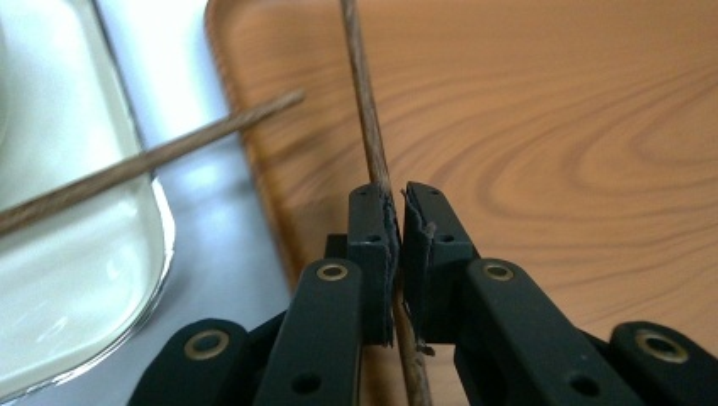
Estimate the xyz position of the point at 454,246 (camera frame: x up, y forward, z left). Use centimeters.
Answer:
(-0.9, 7.8, -2.0)

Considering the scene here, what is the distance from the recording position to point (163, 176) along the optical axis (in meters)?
0.120

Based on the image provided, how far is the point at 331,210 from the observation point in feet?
0.417

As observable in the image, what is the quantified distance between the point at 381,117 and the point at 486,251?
6.6 cm

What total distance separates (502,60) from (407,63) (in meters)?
0.052

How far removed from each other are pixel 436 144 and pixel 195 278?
101mm

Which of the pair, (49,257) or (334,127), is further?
(334,127)

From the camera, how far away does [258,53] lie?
14.5cm

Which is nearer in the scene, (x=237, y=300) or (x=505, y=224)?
(x=237, y=300)

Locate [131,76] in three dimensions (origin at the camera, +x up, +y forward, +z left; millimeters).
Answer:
(45, 131, 82)

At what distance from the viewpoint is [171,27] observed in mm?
143

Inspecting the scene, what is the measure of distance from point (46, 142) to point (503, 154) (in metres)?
0.165

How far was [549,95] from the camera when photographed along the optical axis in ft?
0.582

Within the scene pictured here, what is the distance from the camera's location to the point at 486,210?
0.469 ft

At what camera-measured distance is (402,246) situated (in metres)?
0.097

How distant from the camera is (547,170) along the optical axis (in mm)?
159

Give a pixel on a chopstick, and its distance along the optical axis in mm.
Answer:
[364,109], 129 mm

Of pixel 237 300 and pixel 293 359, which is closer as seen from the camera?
pixel 293 359
